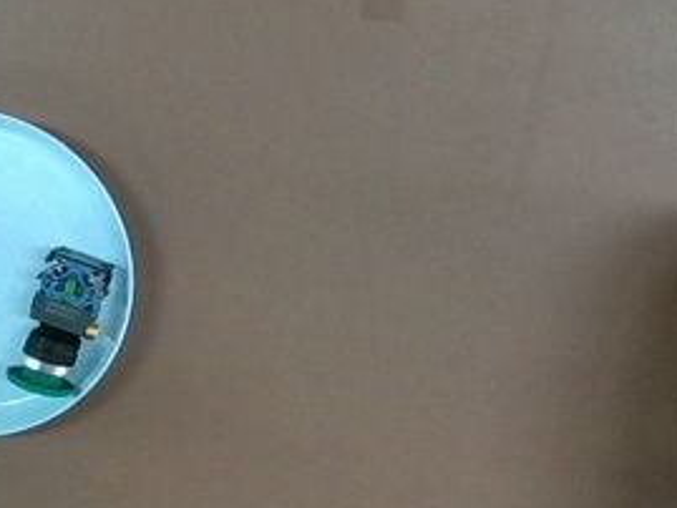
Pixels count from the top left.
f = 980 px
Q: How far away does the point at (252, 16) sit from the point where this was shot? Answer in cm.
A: 53.9 cm.
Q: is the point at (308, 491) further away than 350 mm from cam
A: Yes.
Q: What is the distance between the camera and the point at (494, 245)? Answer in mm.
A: 558 mm.
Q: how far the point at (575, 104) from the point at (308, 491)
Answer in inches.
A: 10.7 in.
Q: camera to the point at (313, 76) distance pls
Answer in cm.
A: 54.4 cm.
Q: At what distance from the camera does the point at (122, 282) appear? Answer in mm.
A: 551 mm.
